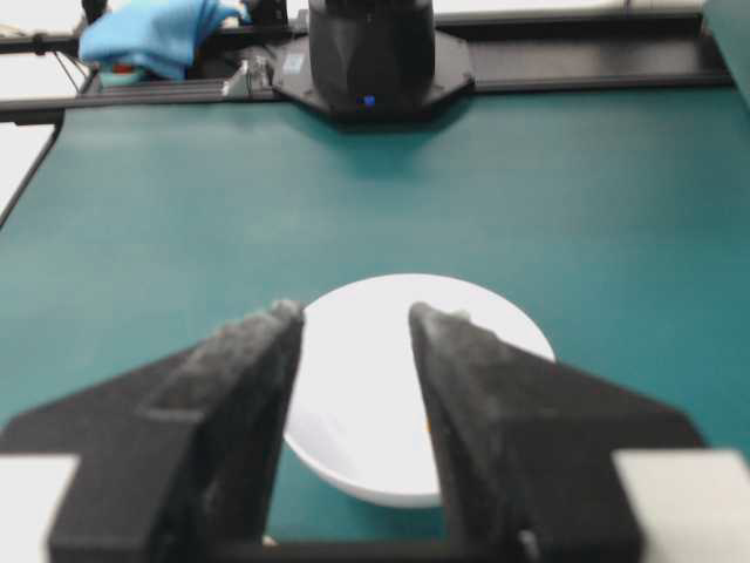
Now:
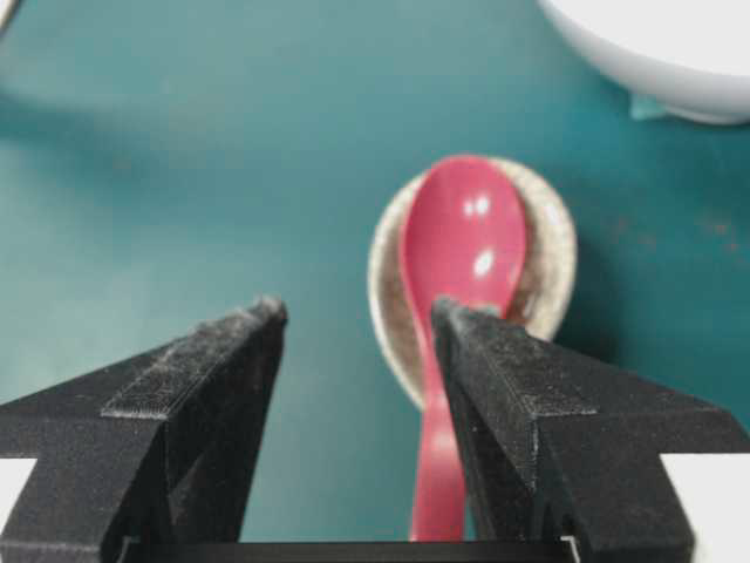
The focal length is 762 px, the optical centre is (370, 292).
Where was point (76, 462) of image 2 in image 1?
on the gripper
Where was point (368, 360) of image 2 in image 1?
out of view
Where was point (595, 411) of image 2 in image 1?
on the gripper
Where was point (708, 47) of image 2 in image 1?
[404, 453]
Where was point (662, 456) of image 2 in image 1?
on the gripper
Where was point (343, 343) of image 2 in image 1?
out of view
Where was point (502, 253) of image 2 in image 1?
out of view
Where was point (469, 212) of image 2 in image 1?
out of view
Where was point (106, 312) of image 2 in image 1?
out of view
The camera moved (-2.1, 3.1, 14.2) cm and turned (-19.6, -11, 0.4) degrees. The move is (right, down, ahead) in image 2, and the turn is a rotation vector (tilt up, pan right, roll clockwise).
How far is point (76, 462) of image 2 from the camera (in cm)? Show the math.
Match in image 1: it moves with the camera, so can't triangulate
Depth by eye ≈ 8.4 cm
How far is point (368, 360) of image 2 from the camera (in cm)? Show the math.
Match in image 1: out of view, so can't triangulate
Depth by eye ≈ 25.4 cm
